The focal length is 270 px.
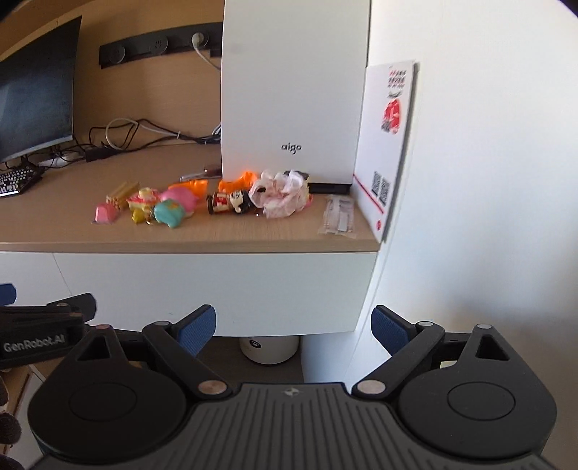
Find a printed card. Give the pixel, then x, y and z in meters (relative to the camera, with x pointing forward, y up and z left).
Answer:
[388, 145], at (0.286, 0.116, -0.121)

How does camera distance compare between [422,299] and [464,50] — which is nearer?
[464,50]

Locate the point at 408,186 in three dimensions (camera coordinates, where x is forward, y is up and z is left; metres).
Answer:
(0.263, 0.060, -0.131)

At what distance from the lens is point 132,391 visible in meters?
0.048

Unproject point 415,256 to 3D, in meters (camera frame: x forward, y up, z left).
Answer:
(0.251, -0.015, -0.132)

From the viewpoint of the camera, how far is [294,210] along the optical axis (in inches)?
15.04

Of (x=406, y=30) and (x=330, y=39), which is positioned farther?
(x=330, y=39)

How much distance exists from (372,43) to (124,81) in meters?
0.747

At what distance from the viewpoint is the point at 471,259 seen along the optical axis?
0.167 meters

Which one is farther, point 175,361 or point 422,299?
point 422,299

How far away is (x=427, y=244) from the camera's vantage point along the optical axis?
0.229m

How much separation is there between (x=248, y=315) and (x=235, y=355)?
75.7 centimetres

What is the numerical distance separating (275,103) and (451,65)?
262 millimetres

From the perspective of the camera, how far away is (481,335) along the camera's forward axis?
0.235ft

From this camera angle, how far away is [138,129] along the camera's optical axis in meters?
0.699

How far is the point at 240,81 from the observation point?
13.02 inches

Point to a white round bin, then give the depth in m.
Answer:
(269, 347), 0.930 m

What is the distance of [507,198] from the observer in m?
0.127

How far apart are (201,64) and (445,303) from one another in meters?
0.820

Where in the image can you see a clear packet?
(338, 215)
